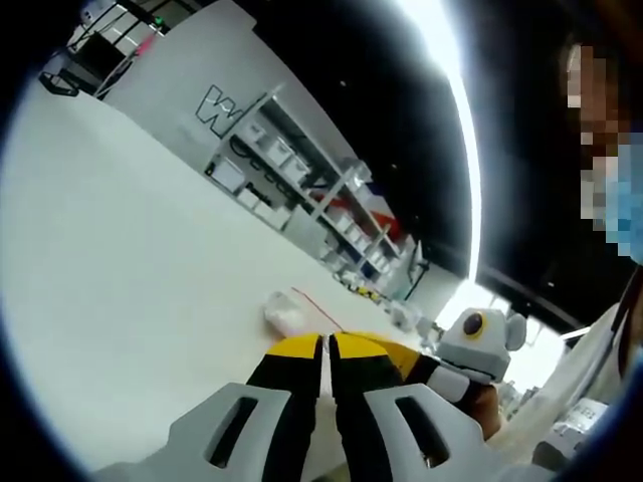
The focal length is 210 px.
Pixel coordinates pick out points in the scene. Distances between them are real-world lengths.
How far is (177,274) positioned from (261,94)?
2.90m

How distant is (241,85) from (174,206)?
8.835 ft

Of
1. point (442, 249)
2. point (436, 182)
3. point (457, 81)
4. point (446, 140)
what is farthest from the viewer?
point (442, 249)

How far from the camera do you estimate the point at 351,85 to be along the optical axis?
2.41 meters

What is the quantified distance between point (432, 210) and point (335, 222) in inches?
80.47

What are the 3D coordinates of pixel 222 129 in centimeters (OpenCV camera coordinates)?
(-125.0, -137.2, 209.3)

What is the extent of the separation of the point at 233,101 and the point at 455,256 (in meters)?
5.07

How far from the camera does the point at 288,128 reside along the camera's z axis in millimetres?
2234

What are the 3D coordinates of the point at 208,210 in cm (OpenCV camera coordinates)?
(-25.8, -7.0, 41.5)

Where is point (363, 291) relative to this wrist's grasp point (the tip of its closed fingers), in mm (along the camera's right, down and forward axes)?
(226, 244, 1109)

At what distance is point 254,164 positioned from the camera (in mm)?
2456

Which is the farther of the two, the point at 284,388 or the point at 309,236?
the point at 309,236

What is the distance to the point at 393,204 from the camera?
13.381 feet

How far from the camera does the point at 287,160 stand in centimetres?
211.2

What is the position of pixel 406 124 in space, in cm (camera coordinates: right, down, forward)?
(112.6, -165.0, 248.4)

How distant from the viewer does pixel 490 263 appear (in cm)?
339.1

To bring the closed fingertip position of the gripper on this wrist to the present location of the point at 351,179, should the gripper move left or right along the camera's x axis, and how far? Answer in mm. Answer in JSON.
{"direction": "right", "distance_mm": 334}

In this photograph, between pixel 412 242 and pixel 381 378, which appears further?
pixel 412 242

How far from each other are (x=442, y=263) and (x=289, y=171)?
446.4 centimetres

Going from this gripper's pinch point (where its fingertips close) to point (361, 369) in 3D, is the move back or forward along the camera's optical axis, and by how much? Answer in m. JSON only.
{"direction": "back", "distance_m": 0.051}

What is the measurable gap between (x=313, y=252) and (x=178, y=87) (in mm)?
2567

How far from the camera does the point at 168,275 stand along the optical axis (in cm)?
13.9

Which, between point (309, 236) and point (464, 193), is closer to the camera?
point (309, 236)

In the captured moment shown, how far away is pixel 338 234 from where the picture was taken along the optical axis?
10.557ft

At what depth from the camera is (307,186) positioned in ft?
9.54

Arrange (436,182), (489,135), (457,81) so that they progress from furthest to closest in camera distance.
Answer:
(436,182) > (489,135) > (457,81)

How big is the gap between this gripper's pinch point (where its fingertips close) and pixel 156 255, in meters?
0.15
